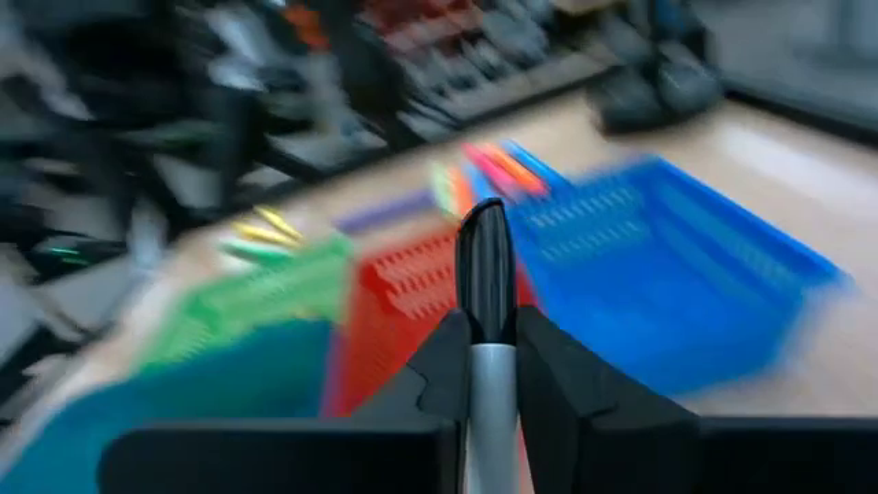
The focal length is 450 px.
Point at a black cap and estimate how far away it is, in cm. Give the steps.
Location: (483, 250)
Edge pixels: (483, 202), (488, 342)
Size in the image = √((488 − 483)² + (342 − 202)²) = 140 px
Real size ≈ 3.3 cm
Depth = focal length × real size / size in the image = 450 × 3.3 / 140 = 10.6 cm
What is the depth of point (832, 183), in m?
0.30
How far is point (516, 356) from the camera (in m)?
0.09
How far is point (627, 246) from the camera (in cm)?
31.5
